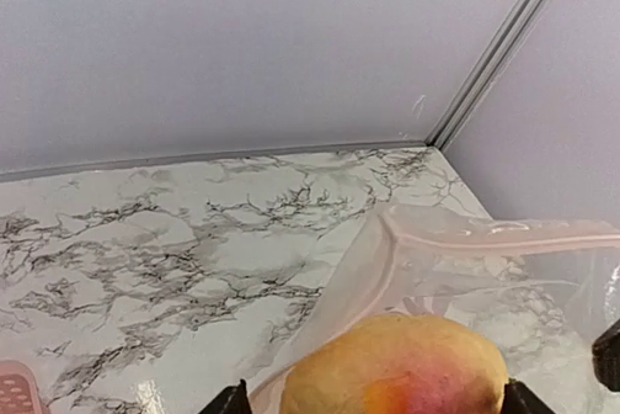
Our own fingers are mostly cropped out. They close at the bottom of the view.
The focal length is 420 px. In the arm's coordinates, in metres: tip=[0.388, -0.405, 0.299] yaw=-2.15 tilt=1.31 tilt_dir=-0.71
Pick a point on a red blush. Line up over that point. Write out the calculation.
Red blush: pixel (394, 399)
Where the gripper would land: (374, 407)
Gap right in the image ≈ -0.004 m
Gap up in the image ≈ -0.005 m
Image right, in the arm's axes = (cos(yaw), sin(yaw)) = (cos(-2.15), sin(-2.15)) = (-0.547, -0.837)
Image up, in the arm's axes = (-sin(yaw), cos(yaw)) = (0.837, -0.547)
Move = gap right * image right + gap up * image up = -0.004 * (-0.547, -0.837) + (-0.005) * (0.837, -0.547) = (-0.002, 0.006) m
Goal = tip + move = (0.388, -0.405) + (-0.002, 0.006) = (0.386, -0.399) m
Length of the move = sqrt((-0.002)^2 + 0.006^2) = 0.006 m
Lined up to begin with (within 0.02 m)? 0.006 < 0.02, so yes
